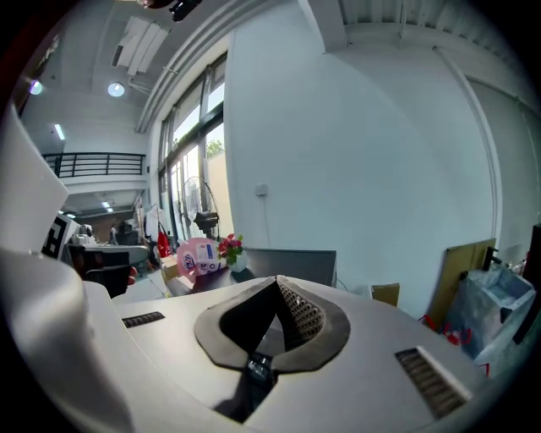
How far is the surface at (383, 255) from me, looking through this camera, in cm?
66.9 centimeters from the camera.

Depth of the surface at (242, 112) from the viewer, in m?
1.025 meters from the camera.

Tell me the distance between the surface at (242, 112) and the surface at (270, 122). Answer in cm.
It comes to 38.5 centimeters.

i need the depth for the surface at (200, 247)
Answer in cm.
About 48.3 centimeters.

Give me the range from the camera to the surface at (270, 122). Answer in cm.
It's roughly 91.6 centimeters from the lens.

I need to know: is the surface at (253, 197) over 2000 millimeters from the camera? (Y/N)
N.

